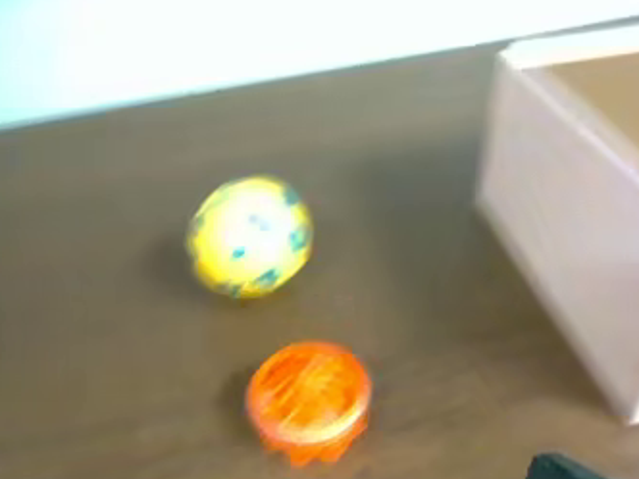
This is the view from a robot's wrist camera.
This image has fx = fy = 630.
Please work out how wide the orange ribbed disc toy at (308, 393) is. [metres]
0.054 metres.

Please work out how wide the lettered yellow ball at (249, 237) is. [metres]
0.068 metres.

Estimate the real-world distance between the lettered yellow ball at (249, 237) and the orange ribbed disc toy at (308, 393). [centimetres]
9.1 centimetres.

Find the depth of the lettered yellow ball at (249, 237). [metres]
0.326 metres.

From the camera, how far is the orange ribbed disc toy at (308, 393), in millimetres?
276 millimetres.

